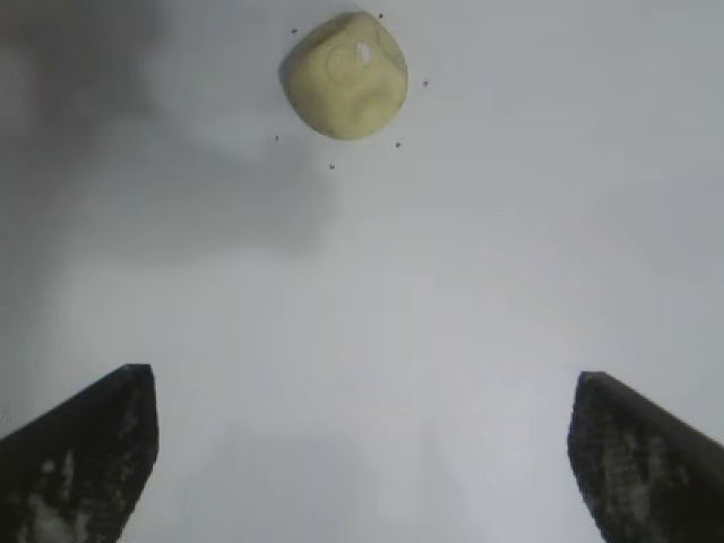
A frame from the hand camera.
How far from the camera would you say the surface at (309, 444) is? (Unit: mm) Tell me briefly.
The camera sees the surface at (309, 444) at a depth of 303 millimetres.

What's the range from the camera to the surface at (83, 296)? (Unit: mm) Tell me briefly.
The distance from the camera to the surface at (83, 296) is 303 millimetres.

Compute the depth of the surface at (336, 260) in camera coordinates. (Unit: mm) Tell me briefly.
Seen from the camera, the surface at (336, 260) lies at a depth of 307 millimetres.

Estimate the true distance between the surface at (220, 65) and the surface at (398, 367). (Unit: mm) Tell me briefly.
Taking depth into account, the surface at (220, 65) and the surface at (398, 367) are 186 millimetres apart.

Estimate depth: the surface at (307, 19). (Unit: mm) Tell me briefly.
Relative to the camera, the surface at (307, 19) sits at a depth of 313 millimetres.

